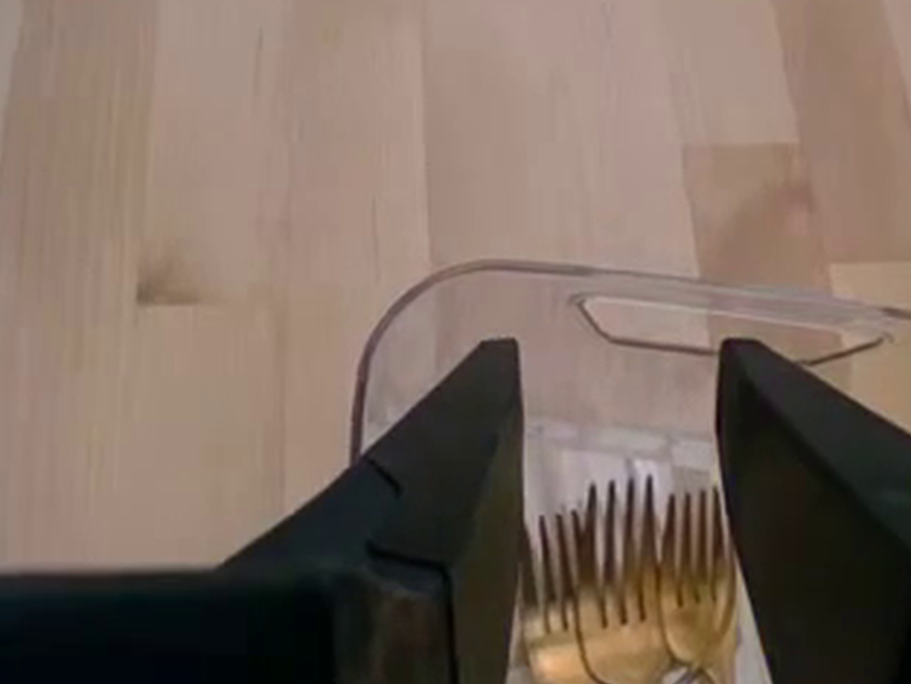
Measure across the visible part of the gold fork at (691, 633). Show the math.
Physical span ≈ 2.2 cm
Edges: (665, 635), (735, 630)
Apparent span = √((735 - 665)² + (635 - 630)²) = 70 px
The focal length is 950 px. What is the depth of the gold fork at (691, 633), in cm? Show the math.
Distance = focal length · physical span / apparent span = 950 · 2.2 / 70 = 29.9 cm
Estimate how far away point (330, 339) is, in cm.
30.3
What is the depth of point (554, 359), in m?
0.310
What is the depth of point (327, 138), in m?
0.329
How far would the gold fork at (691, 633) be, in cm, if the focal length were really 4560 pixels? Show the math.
Distance = focal length · physical span / apparent span = 4560 · 2.2 / 70 = 143.3 cm
